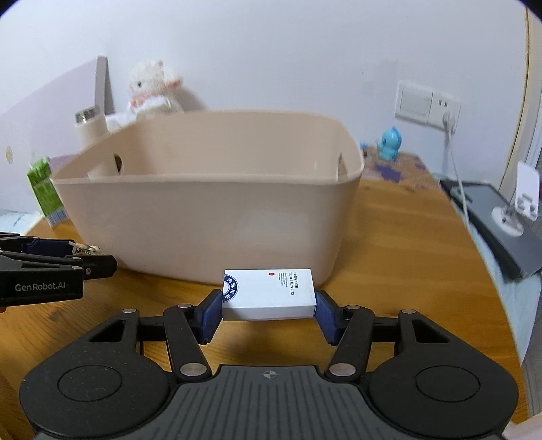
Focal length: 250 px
[request] Which object has the greater depth, the small white box @ (269,292) or the bin @ (210,216)? Format: JSON
[reply] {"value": "bin"}
[request] Which object has the greater depth, the spot at pixel (407,218) or the spot at pixel (442,113)? Format: JSON
[reply] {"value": "spot at pixel (442,113)"}
[request] Which object has the greater depth, the blue figurine @ (390,144) or the spot at pixel (475,310)? Format: JSON
[reply] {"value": "blue figurine @ (390,144)"}
[request] Which object has the greater depth, the spot at pixel (462,228) or the spot at pixel (298,41)? Format: JSON
[reply] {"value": "spot at pixel (298,41)"}
